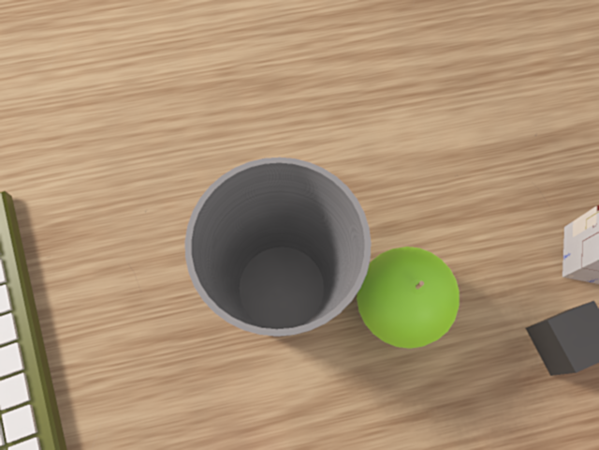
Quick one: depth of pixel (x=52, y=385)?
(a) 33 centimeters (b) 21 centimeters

(a) 33 centimeters

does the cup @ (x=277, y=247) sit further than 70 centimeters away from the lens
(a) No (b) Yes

(a) No

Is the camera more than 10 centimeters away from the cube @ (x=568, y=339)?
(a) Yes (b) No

(a) Yes

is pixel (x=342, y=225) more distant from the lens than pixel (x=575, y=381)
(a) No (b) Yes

(a) No

